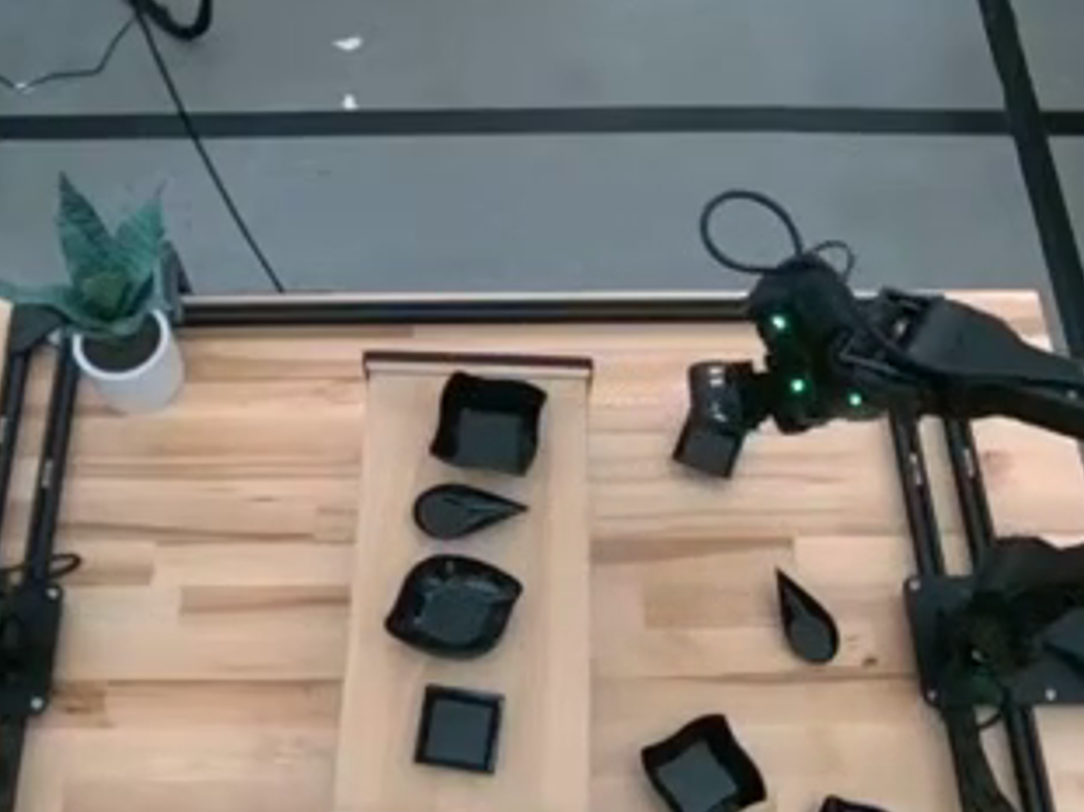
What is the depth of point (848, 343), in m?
0.795
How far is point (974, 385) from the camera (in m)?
0.739
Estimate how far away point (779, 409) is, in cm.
91.4
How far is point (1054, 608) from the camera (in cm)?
88.5
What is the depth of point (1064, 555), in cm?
87.4
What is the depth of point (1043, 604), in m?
0.887
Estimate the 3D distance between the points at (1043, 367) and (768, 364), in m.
0.227
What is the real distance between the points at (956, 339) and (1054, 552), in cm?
24.6
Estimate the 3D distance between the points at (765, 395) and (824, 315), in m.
0.127
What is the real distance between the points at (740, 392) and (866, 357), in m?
0.132
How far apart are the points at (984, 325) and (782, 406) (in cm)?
18.5
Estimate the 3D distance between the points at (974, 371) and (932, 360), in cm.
2.7
